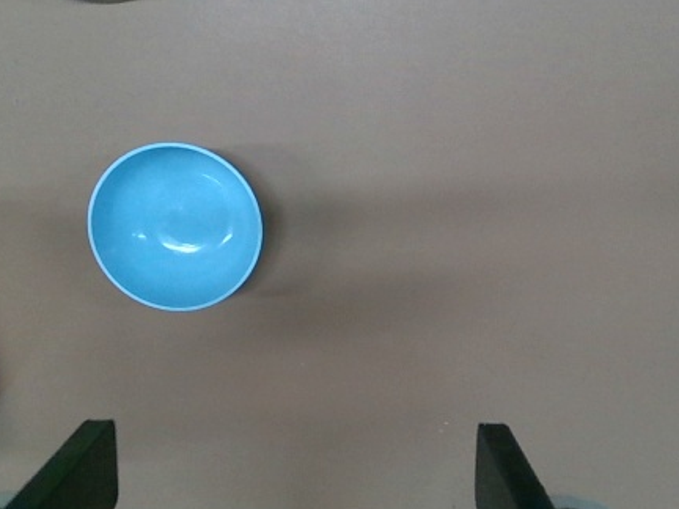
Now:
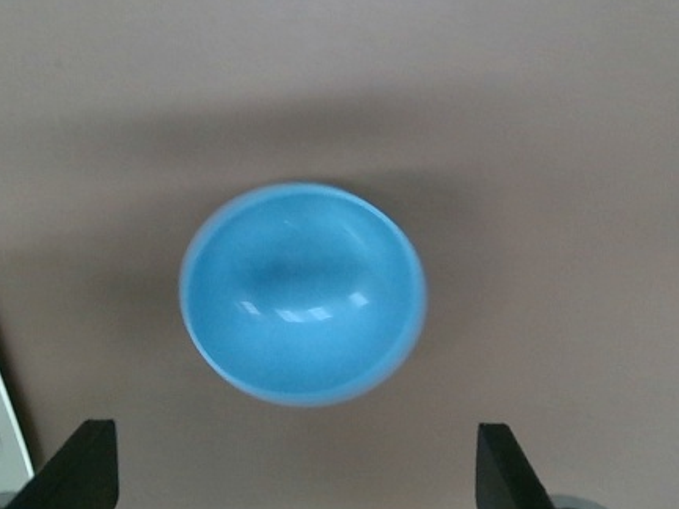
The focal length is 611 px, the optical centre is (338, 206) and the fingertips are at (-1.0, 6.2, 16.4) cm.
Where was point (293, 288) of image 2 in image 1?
[176, 226]
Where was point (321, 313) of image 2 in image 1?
[195, 245]
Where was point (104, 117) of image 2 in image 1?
[47, 99]
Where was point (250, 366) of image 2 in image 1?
[140, 282]
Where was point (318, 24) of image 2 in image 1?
[197, 34]
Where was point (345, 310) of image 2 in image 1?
[212, 244]
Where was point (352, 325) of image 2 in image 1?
[218, 256]
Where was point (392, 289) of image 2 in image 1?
[245, 229]
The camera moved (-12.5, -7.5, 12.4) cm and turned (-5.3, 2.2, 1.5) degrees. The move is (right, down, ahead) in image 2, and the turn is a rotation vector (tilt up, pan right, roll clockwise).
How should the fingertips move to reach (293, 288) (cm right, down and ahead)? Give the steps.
Match in image 1: (176, 226)
Lens distortion: small
With the camera's turn undone = (176, 226) rotated by (5.3, -2.2, -1.5) degrees = (150, 174)
Shift in x = 150 - 293 = -143 px
Pixels from centre = 150 - 338 = -188 px
Depth = (focal length × move right - pixels from centre × move ahead) / shift = (611 × (-12.5) - (-188) × 12.4) / (-143) = (-7637.5 - (-2331.2)) / (-143) = -5306.3 / (-143) = 37.1 cm
Right of the camera = (x - centre x) × depth / focal length = (293 - 338) × 37.1 / 611 = -2.7 cm
Down from the camera = (y - centre y) × depth / focal length = (288 - 206) × 37.1 / 611 = 5.0 cm
Offset = (right, down, depth) - fingertips = (-2.7, 5.0, 37.1) - (-1.0, 6.2, 16.4) = (-1.7, -1.2, 20.7) cm
Would closing now pinch that exact spot? no
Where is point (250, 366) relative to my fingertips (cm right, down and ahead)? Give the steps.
Match in image 1: (140, 282)
Lens distortion: small
With the camera's turn undone = (140, 282) rotated by (5.3, -2.2, -1.5) degrees = (117, 231)
Shift in y = 231 - 366 = -135 px
Pixels from centre = 231 - 206 = 25 px
Depth = (focal length × move down - pixels from centre × move ahead) / shift = (611 × (-7.5) - 25 × 12.4) / (-135) = (-4582.5 - 310) / (-135) = -4892.5 / (-135) = 36.2 cm
Right of the camera = (x - centre x) × depth / focal length = (250 - 338) × 36.2 / 611 = -5.2 cm
Down from the camera = (y - centre y) × depth / focal length = (366 - 206) × 36.2 / 611 = 9.5 cm
Offset = (right, down, depth) - fingertips = (-5.2, 9.5, 36.2) - (-1.0, 6.2, 16.4) = (-4.2, 3.3, 19.8) cm
Would closing now pinch that exact spot? no
